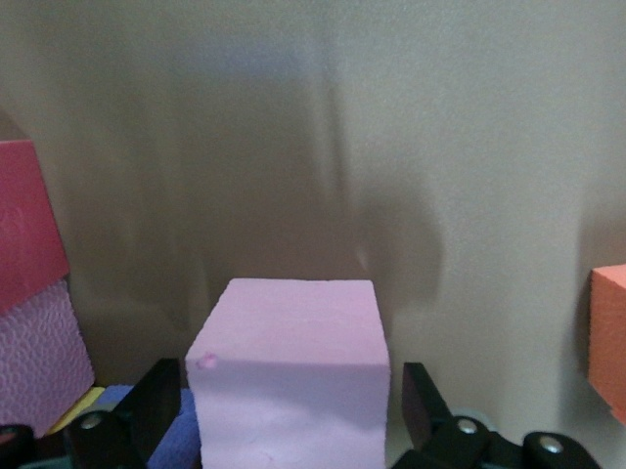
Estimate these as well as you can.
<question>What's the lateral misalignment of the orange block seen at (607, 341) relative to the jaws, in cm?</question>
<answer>right by 13.2</answer>
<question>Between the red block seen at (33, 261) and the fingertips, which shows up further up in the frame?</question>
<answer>The red block seen at (33, 261)</answer>
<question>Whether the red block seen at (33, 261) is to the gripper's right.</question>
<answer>No</answer>
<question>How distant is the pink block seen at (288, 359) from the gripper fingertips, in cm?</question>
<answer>6.2</answer>
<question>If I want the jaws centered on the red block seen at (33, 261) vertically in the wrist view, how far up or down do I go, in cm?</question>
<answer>up by 5.4</answer>
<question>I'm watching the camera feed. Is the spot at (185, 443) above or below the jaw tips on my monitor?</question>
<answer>Below</answer>
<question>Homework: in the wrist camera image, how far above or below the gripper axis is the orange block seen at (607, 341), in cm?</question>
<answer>up by 2.0</answer>
